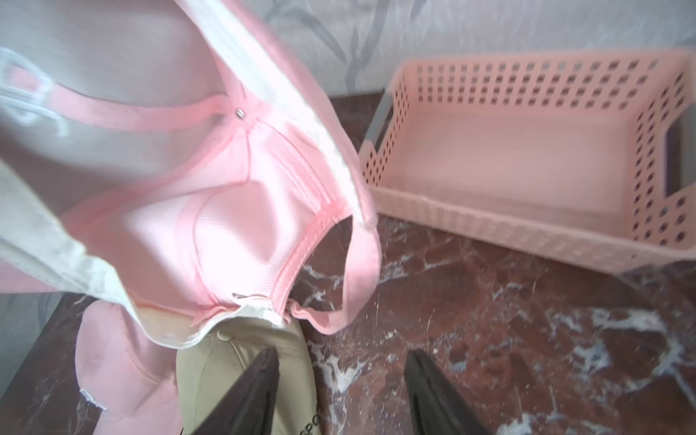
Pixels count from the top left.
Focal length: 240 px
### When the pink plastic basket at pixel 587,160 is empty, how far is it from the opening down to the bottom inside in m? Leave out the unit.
0.073

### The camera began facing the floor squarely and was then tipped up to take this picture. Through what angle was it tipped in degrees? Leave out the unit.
32

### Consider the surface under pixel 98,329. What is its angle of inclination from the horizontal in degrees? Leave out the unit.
15

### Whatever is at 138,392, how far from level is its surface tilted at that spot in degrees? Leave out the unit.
64

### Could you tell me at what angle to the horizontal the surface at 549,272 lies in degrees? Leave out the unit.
0

